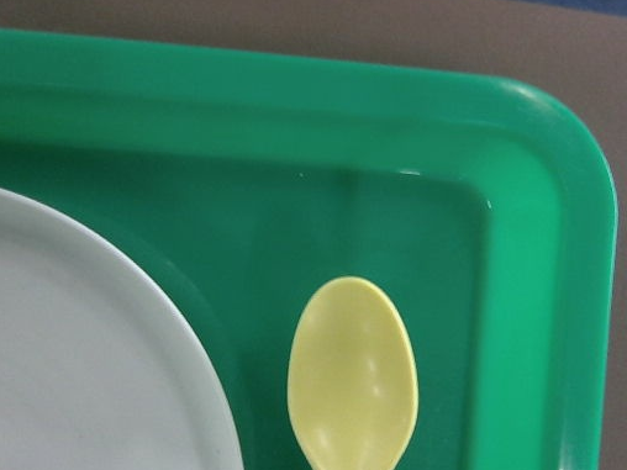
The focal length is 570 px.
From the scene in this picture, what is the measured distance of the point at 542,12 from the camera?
0.188 meters

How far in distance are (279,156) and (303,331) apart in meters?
0.054

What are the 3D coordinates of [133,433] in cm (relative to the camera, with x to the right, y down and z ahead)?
(-5.2, 5.8, 16.6)

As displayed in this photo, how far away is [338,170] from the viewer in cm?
17.8

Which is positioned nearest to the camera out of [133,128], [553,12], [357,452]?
[357,452]

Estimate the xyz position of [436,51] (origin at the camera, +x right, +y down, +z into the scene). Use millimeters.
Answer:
(40, -59, 186)

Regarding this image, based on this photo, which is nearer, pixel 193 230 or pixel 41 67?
pixel 41 67

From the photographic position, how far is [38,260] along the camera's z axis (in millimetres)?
164

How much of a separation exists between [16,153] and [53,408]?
77 mm

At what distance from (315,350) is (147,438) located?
0.057 meters

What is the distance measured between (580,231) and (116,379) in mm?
137

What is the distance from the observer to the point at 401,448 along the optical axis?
14.8 centimetres

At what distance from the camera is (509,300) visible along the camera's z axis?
17.4 cm

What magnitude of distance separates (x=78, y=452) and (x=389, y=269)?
107mm

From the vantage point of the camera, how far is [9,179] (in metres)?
0.174

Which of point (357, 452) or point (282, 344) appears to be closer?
point (357, 452)

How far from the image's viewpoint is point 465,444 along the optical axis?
0.178m

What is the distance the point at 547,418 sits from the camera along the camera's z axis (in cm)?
15.9

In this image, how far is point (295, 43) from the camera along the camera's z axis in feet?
0.605

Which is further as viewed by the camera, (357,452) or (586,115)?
(586,115)

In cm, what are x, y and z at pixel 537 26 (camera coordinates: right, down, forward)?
(7.3, -6.8, 18.8)

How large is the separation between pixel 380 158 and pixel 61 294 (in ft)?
0.334

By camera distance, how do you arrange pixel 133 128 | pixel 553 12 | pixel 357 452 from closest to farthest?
pixel 357 452 → pixel 133 128 → pixel 553 12
